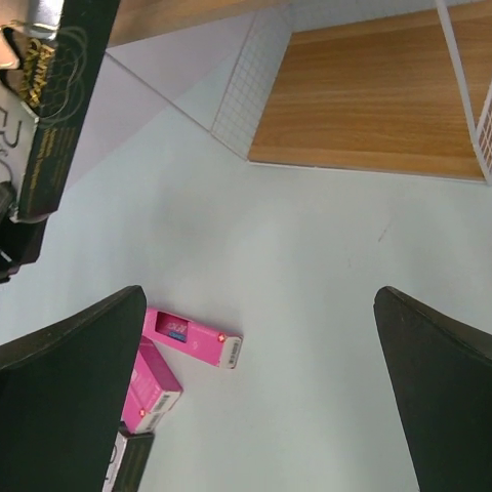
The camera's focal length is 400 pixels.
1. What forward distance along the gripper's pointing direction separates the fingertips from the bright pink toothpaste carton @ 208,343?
~12.0 centimeters
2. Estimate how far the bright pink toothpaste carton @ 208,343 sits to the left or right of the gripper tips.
left 5.9 centimeters
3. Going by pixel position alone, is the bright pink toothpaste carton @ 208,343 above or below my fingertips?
below
